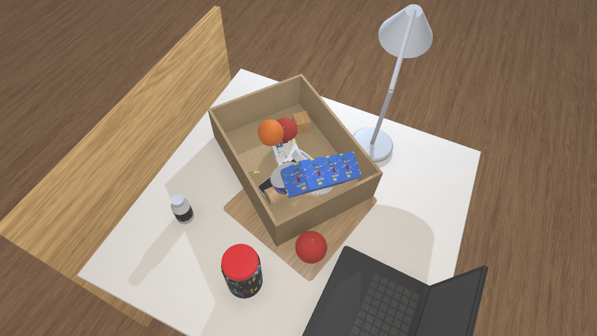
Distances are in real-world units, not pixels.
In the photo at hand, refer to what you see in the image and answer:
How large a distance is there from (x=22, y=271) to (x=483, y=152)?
2.307 m

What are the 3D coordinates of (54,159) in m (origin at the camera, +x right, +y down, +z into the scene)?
(-1.268, -0.047, 1.909)

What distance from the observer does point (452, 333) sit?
68.4cm

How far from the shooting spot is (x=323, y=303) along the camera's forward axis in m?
0.848

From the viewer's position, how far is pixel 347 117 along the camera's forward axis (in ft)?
3.864

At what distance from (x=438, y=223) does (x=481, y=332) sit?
2.759 ft

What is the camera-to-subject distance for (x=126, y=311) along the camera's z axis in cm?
127.8

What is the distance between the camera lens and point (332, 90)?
88.75 inches

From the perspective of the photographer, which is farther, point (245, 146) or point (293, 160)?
point (245, 146)

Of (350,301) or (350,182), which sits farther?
(350,182)

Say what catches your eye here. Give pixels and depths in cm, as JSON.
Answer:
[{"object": "bottle", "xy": [181, 209], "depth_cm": 89.9}, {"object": "box", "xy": [319, 173], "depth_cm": 80.6}, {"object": "cylinder", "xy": [273, 195], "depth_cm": 93.8}, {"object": "jar", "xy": [242, 271], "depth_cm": 75.1}]

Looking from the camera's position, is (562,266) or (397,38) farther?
(562,266)

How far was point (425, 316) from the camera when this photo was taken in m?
0.815

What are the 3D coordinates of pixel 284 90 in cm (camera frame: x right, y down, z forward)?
(-4.2, -23.3, 111.0)

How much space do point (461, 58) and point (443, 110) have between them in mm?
509

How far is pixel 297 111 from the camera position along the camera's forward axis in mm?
1178

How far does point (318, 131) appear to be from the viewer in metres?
1.138

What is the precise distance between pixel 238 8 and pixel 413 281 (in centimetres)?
239.0
